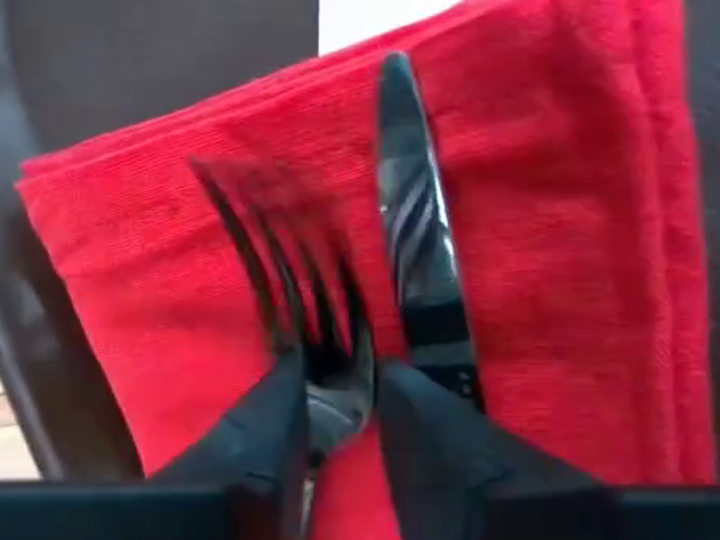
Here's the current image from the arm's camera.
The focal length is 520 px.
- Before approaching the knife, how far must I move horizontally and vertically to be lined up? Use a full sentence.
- Getting the TCP in line with the knife takes 1 cm to the right and 4 cm up.
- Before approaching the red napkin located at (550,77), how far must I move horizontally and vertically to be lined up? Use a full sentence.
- Getting the TCP in line with the red napkin takes 3 cm to the right and 6 cm up.
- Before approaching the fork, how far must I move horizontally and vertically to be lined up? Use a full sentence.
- Getting the TCP in line with the fork takes 0 cm to the left and 1 cm up.
